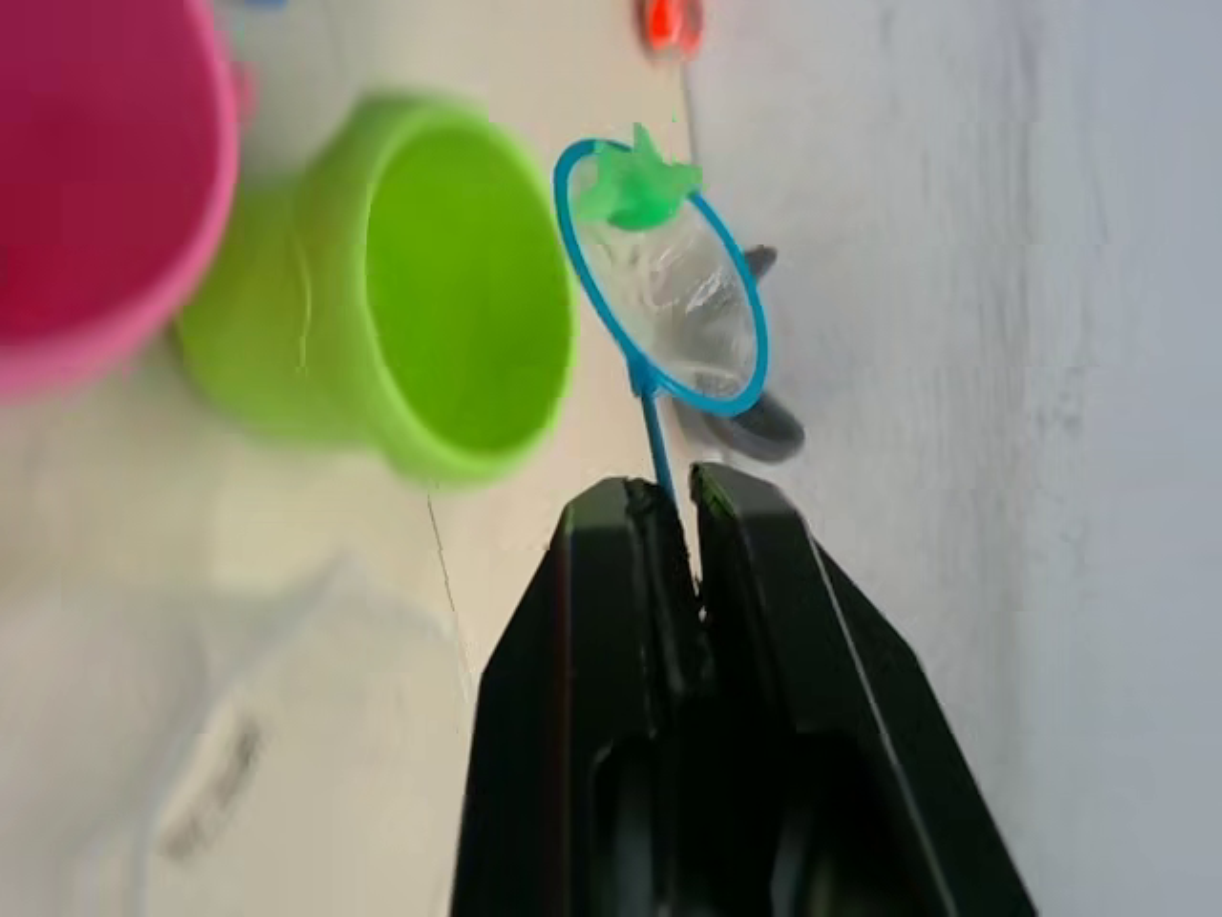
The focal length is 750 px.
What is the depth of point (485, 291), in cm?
26.1
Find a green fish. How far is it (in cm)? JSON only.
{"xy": [642, 190], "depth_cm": 19.7}
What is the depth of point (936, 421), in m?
0.658
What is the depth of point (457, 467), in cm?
22.0
